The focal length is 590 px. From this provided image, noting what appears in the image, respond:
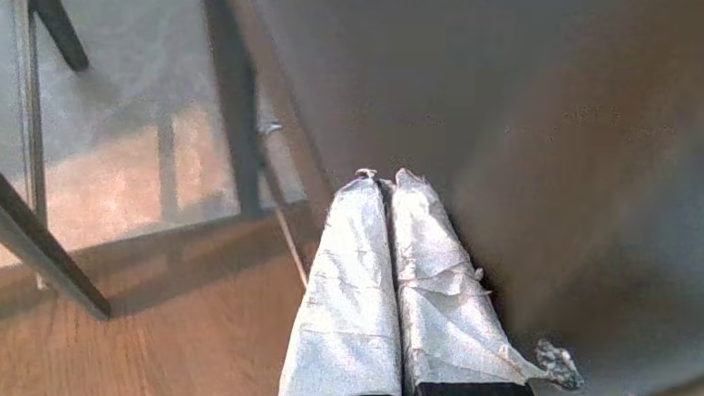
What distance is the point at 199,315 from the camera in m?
0.789

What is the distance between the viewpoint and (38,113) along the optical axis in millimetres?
914

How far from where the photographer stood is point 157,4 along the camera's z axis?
1.034 meters

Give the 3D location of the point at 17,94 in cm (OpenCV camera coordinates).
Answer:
(-53.8, -16.6, 92.7)

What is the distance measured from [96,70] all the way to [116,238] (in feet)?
1.016

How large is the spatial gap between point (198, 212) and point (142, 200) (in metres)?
0.085

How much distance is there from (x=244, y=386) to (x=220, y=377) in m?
0.035

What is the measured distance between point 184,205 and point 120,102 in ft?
0.720

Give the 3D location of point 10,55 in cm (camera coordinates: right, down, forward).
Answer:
(-56.8, -23.6, 96.0)

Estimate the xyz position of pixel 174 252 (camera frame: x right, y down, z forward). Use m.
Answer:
(-0.254, 0.078, 0.828)

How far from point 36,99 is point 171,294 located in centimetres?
40.6

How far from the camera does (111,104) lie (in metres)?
0.932

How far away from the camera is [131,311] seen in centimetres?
78.2

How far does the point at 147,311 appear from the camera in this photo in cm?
78.5

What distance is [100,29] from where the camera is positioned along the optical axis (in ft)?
3.277

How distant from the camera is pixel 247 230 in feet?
2.796

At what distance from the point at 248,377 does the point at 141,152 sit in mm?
386

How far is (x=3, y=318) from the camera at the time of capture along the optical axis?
0.758 meters
